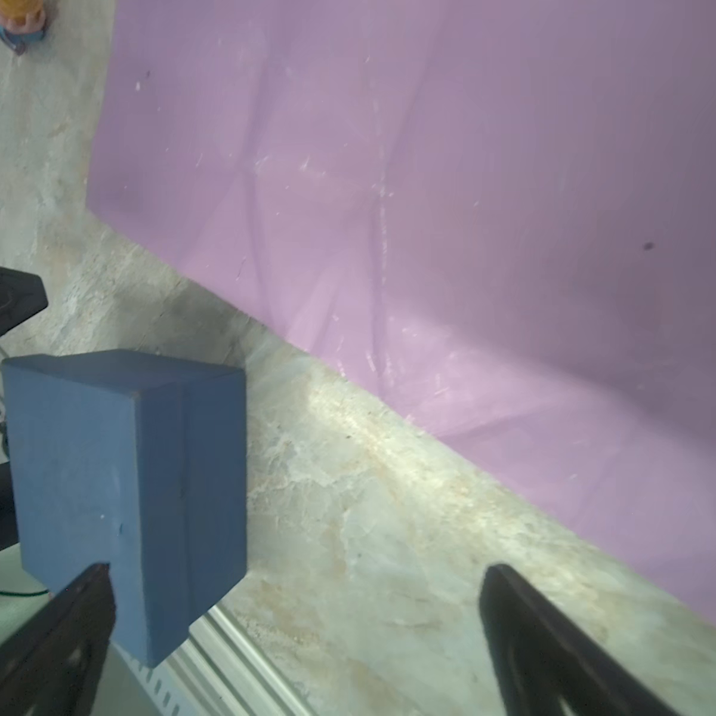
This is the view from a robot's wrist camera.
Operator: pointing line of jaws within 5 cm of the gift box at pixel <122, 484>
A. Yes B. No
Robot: B.
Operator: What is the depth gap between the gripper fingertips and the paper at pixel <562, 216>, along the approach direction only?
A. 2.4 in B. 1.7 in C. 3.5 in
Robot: C.
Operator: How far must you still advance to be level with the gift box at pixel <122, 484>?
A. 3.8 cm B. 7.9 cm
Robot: B.
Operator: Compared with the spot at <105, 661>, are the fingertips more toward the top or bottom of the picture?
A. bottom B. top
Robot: B.
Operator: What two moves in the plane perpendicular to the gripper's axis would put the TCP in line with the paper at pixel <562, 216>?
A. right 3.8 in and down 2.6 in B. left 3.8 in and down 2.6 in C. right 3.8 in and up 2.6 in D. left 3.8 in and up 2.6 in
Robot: C.
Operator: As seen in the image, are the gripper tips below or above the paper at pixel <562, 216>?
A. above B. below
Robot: B.
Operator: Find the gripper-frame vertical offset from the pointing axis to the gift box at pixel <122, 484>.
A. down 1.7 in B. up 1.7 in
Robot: A.
